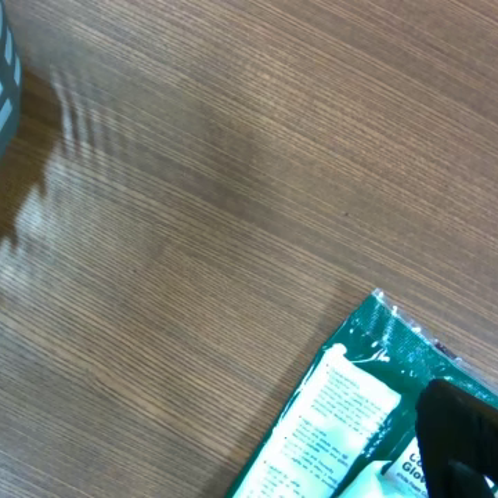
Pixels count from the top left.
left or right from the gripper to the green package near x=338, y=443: right
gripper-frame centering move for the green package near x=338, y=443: right 9.3 cm, down 14.9 cm
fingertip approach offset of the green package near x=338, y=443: 11.9 cm
